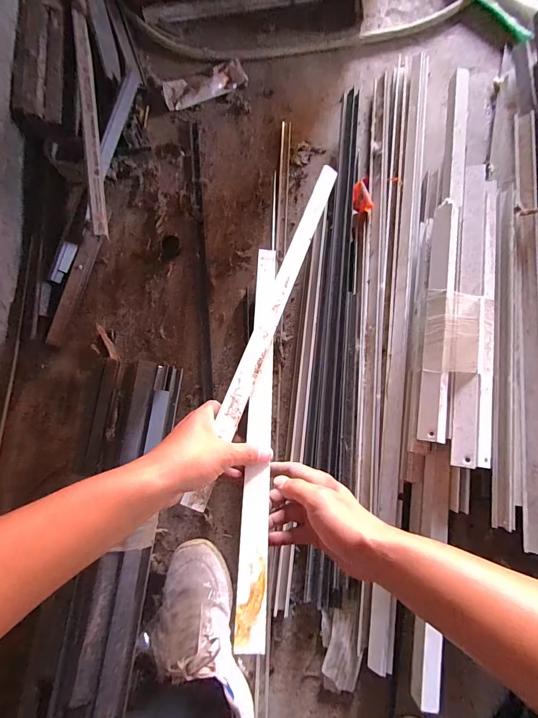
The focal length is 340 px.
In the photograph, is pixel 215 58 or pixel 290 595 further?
pixel 215 58

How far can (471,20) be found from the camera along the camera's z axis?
2.688 ft

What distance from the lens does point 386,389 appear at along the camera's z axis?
581 mm

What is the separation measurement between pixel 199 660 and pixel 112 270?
0.648 meters

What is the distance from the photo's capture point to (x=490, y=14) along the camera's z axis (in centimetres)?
81.8

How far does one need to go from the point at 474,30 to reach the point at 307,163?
1.828ft

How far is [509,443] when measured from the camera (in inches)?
18.89

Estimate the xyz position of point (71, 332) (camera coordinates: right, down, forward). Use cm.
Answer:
(-37.0, -5.0, 63.4)

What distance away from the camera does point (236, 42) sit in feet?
2.670

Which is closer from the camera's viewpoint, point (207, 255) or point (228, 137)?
point (207, 255)

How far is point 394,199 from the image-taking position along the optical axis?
67.1cm

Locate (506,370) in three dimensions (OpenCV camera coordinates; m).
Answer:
(0.348, 0.016, 0.497)

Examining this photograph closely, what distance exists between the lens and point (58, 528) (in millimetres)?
247

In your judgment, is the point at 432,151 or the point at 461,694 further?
the point at 432,151

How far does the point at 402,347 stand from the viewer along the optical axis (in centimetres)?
58.7

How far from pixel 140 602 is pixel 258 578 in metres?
0.260

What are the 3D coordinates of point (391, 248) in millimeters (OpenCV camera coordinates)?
(234, -210, 645)

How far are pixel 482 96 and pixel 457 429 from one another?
0.782 meters

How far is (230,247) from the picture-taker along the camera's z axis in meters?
0.669

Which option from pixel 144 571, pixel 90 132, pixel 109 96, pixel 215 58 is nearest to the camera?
pixel 144 571

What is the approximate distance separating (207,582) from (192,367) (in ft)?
1.127

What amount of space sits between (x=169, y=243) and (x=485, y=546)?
0.769m

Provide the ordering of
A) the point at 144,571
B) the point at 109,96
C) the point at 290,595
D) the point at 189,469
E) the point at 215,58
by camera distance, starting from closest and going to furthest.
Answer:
the point at 189,469, the point at 144,571, the point at 290,595, the point at 109,96, the point at 215,58
